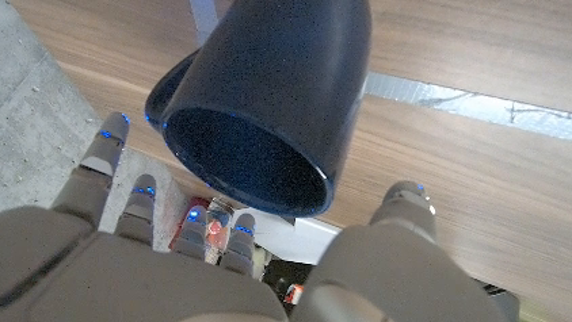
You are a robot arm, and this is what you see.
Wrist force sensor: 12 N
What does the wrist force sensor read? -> 12 N
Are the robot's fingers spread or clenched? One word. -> Spread
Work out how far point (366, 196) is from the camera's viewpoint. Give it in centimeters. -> 33.4 cm.
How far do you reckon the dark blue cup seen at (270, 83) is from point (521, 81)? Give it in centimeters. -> 14.6 cm.
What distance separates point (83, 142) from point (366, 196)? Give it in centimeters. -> 37.9 cm.
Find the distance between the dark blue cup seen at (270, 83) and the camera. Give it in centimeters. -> 10.9 cm.
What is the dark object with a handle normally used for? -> It is normally used for drinking hot drinks.
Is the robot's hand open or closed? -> It is open.
